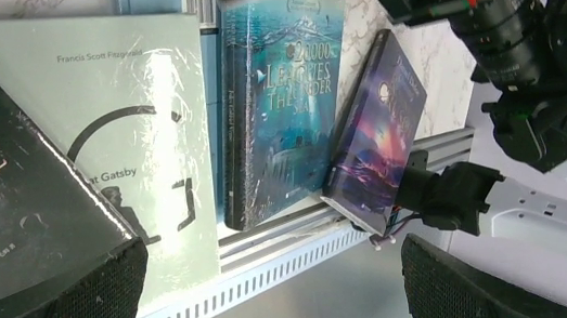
Reading the camera's view from left to right, is the gripper reached before the pale green book at pixel (x=112, y=87)?
Answer:
no
After exchanging the two side halves of this picture, would the right half contain the pale green book at pixel (x=112, y=87)?
Answer:
yes
Starting from the middle of the photo, should the arm slide left or right to touch the dark blue book at pixel (x=376, y=138)?
Answer:
right
When passing the dark blue book at pixel (x=376, y=138) over to the teal book at pixel (x=281, y=39), does the object travel leftward in the photo?
Answer:
yes
Pulled directly away from the camera, would the teal book at pixel (x=281, y=39) lead the way ahead of the dark blue book at pixel (x=376, y=138)?
Answer:
no
If a sensor reports each object's distance from the lens in meters, which reading would be lower, the dark blue book at pixel (x=376, y=138) or the pale green book at pixel (x=112, y=87)?
Answer:
the pale green book
